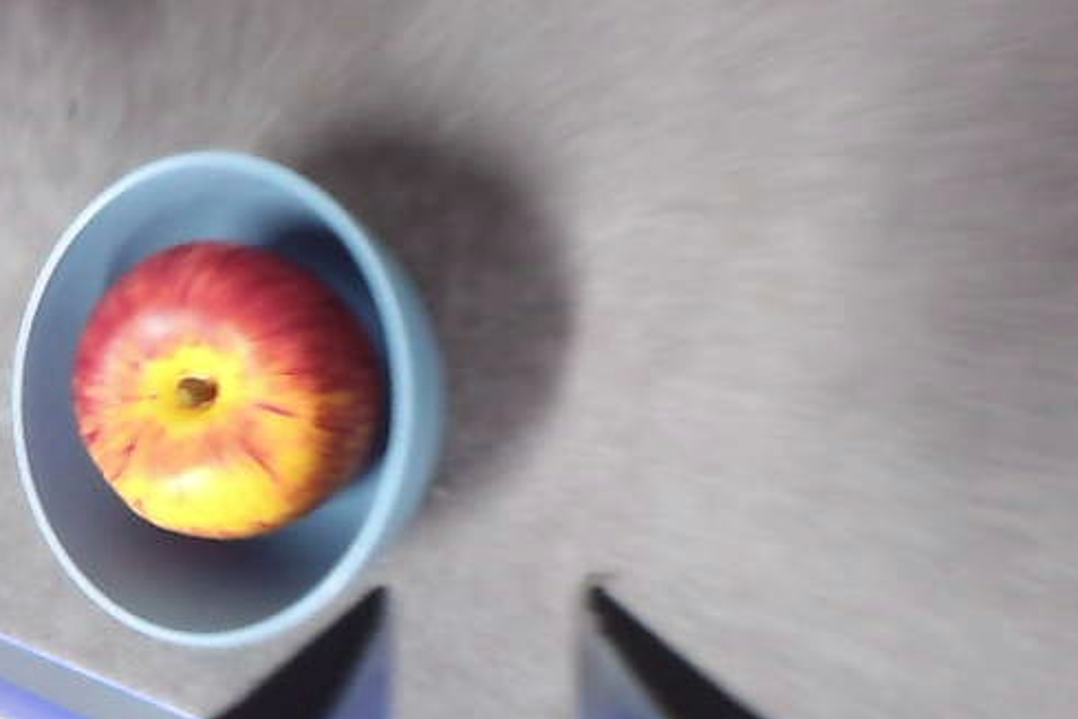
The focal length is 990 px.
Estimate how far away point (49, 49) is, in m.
0.338
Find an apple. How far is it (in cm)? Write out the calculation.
Position in the image: (225, 376)
Edges: (137, 267), (310, 509)
Apparent size = √((310 − 137)² + (509 − 267)²) = 297 px
Real size ≈ 7.3 cm
Depth = focal length × real size ÷ apparent size = 990 × 7.3 ÷ 297 = 24.3 cm
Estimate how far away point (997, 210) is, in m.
0.224
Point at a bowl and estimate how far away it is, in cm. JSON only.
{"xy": [201, 592], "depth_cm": 26.6}
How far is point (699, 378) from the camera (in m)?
0.251
